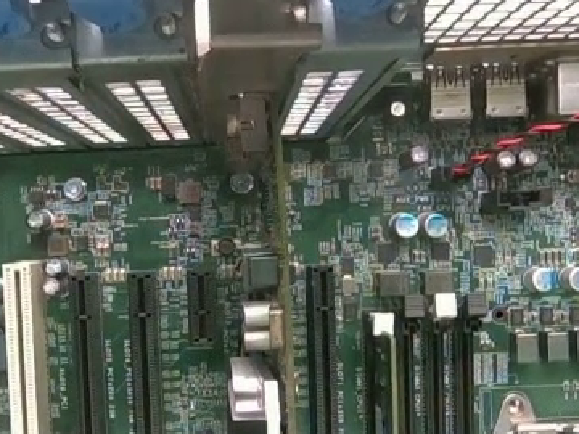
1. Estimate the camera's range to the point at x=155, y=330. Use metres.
0.218 m.
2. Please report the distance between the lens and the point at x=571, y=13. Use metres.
0.173 m.
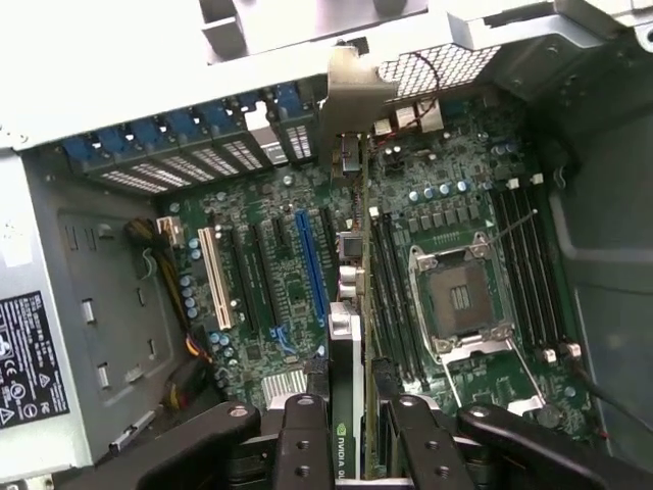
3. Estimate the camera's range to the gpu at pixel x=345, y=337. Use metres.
0.138 m.
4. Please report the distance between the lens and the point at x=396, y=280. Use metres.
0.342 m.
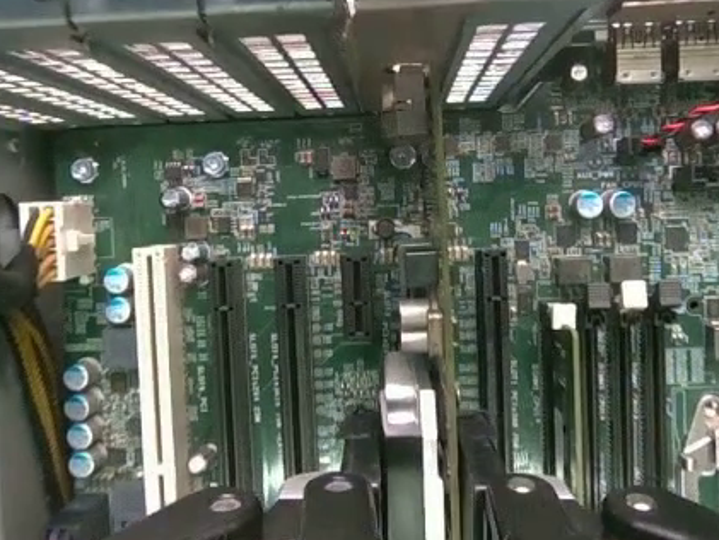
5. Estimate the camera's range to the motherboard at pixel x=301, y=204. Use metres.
0.212 m.
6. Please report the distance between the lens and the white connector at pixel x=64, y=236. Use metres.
0.196 m.
